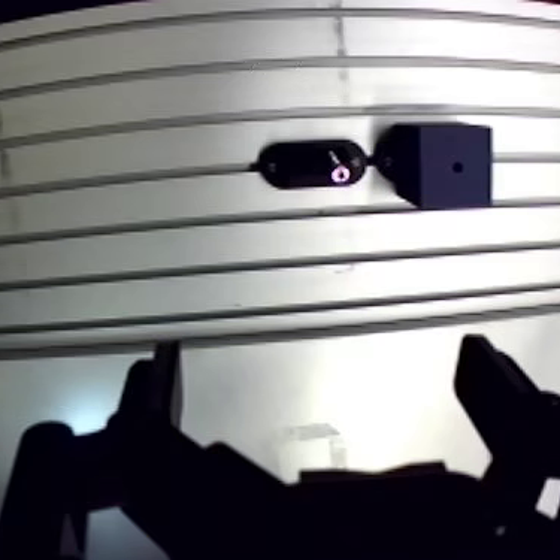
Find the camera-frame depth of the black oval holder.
20.9in

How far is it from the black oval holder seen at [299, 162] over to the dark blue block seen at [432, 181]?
5.0in

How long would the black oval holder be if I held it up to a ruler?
4.6in

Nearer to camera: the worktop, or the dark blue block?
The dark blue block

